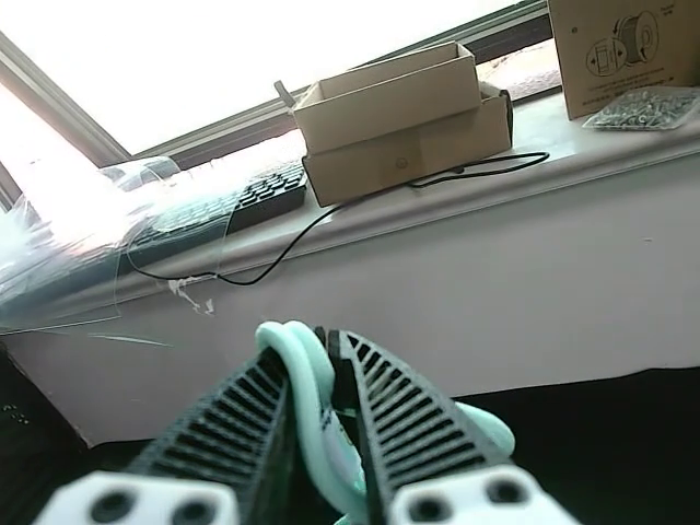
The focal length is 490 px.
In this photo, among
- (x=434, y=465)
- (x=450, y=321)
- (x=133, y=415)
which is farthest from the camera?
(x=133, y=415)

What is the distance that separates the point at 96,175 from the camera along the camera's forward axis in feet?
2.460

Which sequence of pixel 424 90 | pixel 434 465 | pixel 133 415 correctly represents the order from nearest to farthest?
pixel 434 465 → pixel 424 90 → pixel 133 415

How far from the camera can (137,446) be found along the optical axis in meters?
0.739

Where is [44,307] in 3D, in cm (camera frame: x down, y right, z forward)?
(4.8, -33.9, 52.9)

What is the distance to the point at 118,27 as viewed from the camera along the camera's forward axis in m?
0.768

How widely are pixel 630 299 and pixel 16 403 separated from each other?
800mm

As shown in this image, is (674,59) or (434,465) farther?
(674,59)

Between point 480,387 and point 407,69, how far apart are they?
1.170 ft

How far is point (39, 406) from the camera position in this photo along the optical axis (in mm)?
721

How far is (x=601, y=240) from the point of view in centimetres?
43.8

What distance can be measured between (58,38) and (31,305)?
1.617ft

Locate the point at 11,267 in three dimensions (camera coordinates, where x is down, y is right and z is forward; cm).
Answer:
(0.5, -41.7, 58.7)

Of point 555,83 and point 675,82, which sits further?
point 555,83

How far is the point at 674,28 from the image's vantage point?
408mm

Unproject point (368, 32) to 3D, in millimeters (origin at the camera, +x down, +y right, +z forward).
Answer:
(-347, 9, 744)

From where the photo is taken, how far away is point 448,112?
409mm

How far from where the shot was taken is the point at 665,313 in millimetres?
466

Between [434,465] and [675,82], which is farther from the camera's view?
[675,82]

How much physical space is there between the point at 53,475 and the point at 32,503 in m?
0.047

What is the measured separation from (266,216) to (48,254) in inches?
11.24

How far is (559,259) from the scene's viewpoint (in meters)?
0.453

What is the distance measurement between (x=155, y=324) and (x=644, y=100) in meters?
0.545
